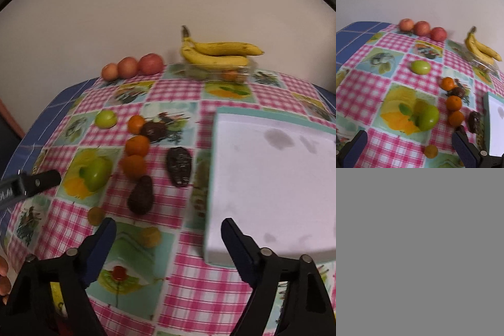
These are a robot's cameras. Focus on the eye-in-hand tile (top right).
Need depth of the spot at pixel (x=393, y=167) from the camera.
~0.128 m
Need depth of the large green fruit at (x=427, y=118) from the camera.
~0.175 m
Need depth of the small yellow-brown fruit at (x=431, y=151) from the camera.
~0.149 m
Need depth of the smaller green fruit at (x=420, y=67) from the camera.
~0.253 m
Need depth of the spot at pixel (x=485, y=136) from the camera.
~0.197 m
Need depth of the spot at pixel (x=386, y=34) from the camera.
~0.375 m
